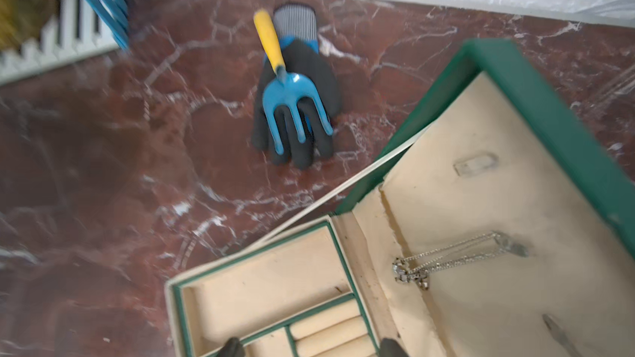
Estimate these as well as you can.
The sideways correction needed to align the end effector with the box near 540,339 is 0.11m right.
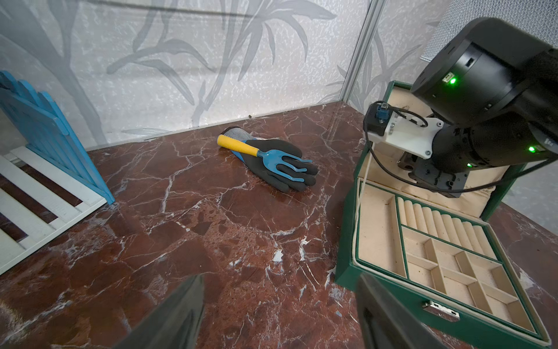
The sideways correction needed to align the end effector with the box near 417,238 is 0.22m right.
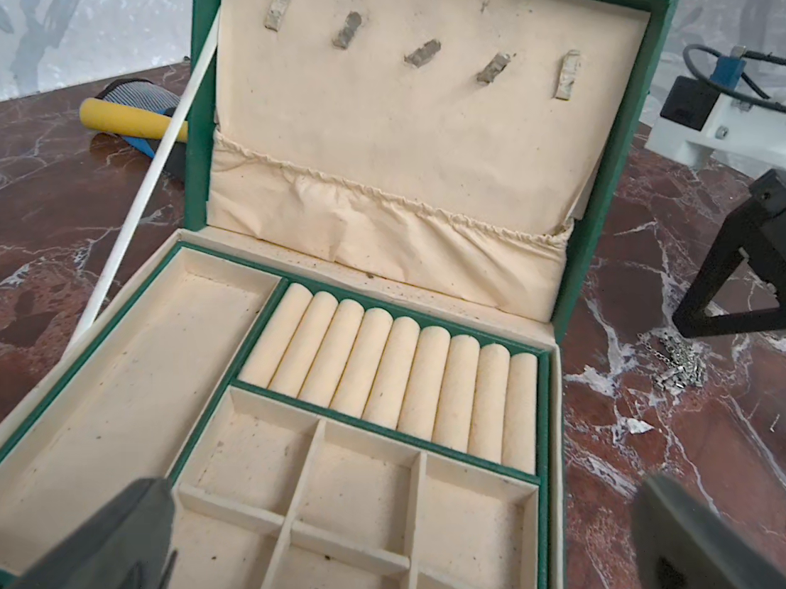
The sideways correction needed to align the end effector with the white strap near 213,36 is 0.10m left.
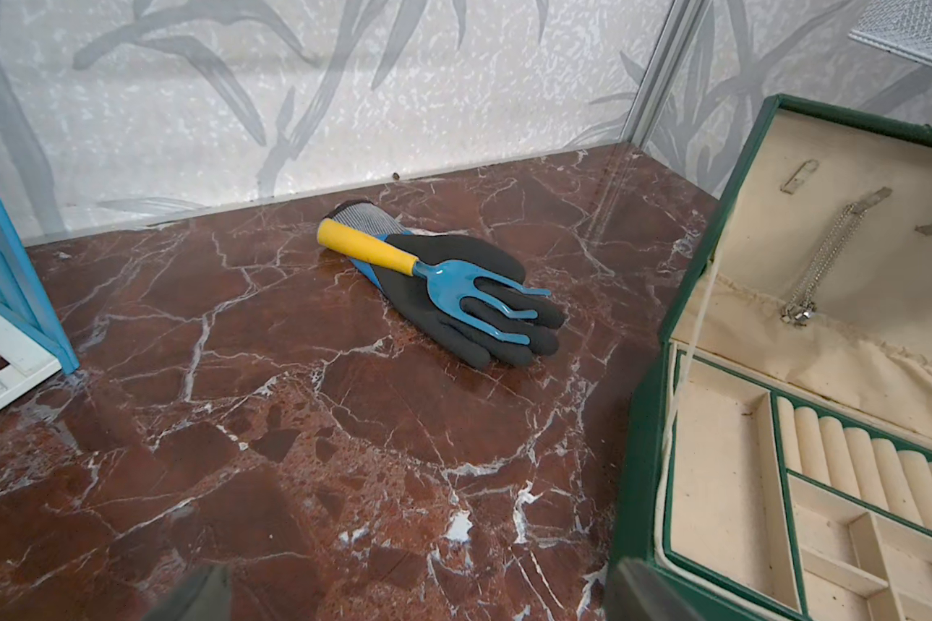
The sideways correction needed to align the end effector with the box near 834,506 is 0.25m right.
